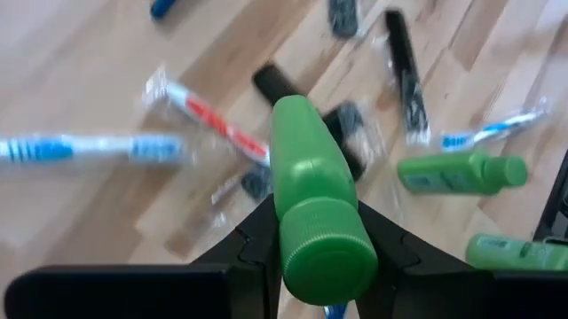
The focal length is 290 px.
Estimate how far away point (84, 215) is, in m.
0.193
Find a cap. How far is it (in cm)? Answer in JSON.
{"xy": [328, 255], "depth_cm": 6.5}
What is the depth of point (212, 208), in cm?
22.0
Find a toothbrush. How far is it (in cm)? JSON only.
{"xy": [51, 149], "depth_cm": 18.0}
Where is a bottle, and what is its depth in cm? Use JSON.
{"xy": [458, 173], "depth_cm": 21.7}
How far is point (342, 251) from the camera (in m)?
0.065
